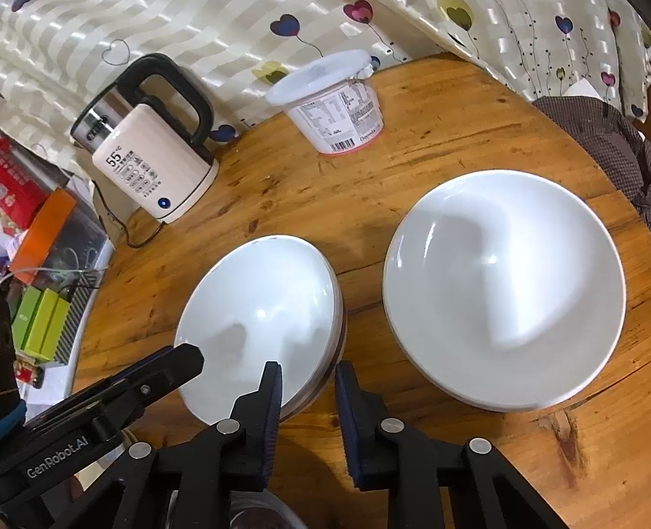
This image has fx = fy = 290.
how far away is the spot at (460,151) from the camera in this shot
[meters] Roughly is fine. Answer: The spot at (460,151) appears at a camera distance of 0.23 m.
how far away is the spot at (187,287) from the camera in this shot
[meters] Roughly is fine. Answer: The spot at (187,287) appears at a camera distance of 0.30 m.
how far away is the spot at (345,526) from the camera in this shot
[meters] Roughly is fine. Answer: The spot at (345,526) appears at a camera distance of 0.11 m.
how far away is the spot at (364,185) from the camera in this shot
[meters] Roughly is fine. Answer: The spot at (364,185) appears at a camera distance of 0.26 m.
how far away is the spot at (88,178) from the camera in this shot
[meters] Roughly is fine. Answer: The spot at (88,178) appears at a camera distance of 0.42 m.
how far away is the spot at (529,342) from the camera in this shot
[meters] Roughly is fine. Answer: The spot at (529,342) appears at a camera distance of 0.12 m.
